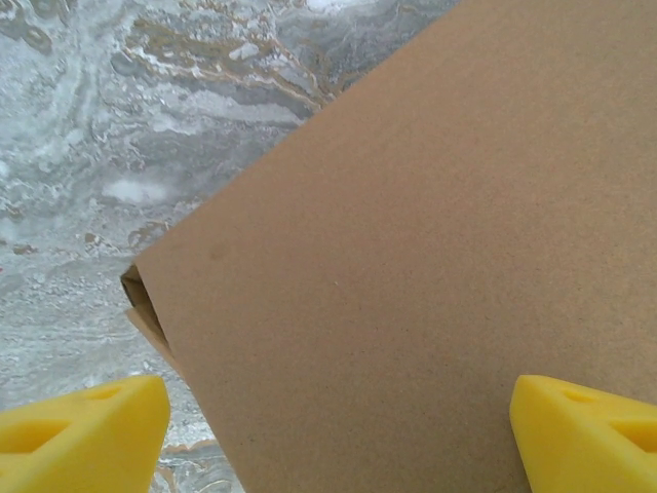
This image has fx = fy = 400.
### The plain lid at (411, 256) is less than 0.3 m from camera, true? Yes or no?
Yes.

### How far away does the spot at pixel (146, 443) sit from the point where this was shot? Roughly is fine.
~0.08 m.

### What is the distance between the plain lid at (411, 256) and the spot at pixel (465, 67), measured point to point? Roughly is fine.
~0.09 m.

### Has the spot at pixel (304, 134) got more than 0.3 m of space between it and the camera? Yes or no?
No.

### Where along the depth axis is the spot at pixel (494, 96), counting from the camera? Roughly is fine.
~0.16 m.

### What's nearer the camera in this picture, the spot at pixel (259, 120) or the spot at pixel (465, 67)?
The spot at pixel (465, 67).

### What's the distance from my viewpoint to the spot at pixel (411, 383)? Roughly is fine.
~0.12 m.

### At what distance from the camera does the spot at pixel (376, 202) appear? Roughly is fine.
~0.15 m.

